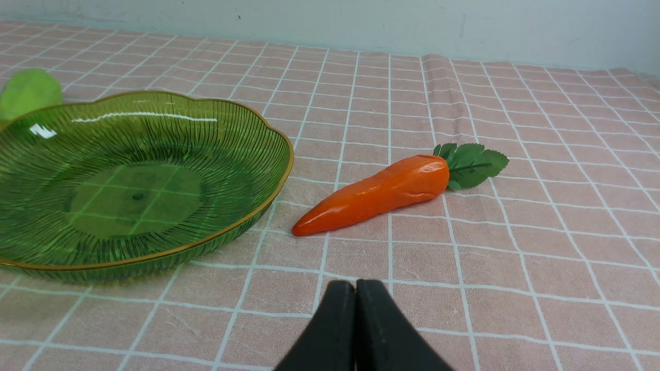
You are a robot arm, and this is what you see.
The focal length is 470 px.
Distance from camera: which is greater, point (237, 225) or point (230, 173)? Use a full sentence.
As for point (237, 225) and point (230, 173), the farther away is point (230, 173).
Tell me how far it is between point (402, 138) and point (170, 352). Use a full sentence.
A string stretched from point (402, 138) to point (170, 352) would measure 290 millimeters.
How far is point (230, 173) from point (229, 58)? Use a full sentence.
Measured point to point, point (230, 173) and point (229, 58) are 277 millimeters apart.
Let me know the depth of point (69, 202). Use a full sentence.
From the lens, point (69, 202) is about 343 millimeters away.
